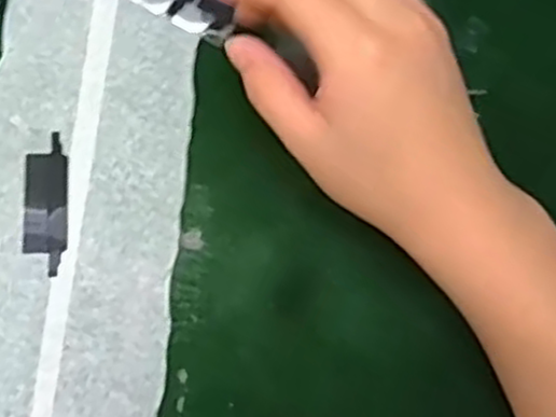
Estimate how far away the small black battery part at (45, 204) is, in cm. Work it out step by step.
Edge pixels: (52, 133), (51, 277)
Actual size ≈ 6.1 cm
Apparent size = √((52 − 51)² + (277 − 133)²) = 144 px
Focal length ≈ 800 px
Depth = focal length × actual size ÷ apparent size = 800 × 6.1 ÷ 144 = 33.9 cm
